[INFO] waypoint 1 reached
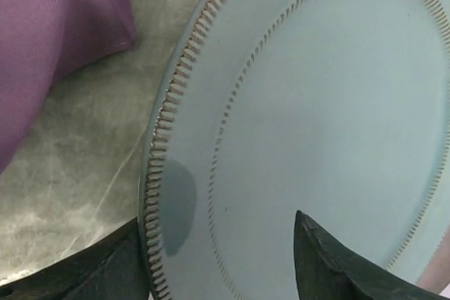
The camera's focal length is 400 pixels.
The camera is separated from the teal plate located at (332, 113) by 18.4 cm.
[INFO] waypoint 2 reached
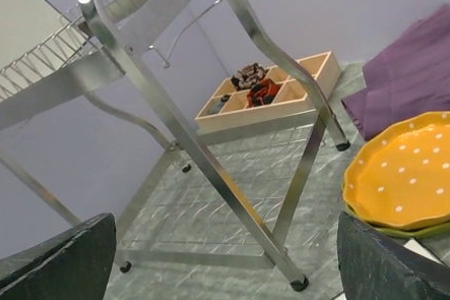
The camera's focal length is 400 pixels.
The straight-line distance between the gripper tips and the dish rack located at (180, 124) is 23.6 cm.
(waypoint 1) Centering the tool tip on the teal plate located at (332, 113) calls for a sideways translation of 4.8 cm to the right.
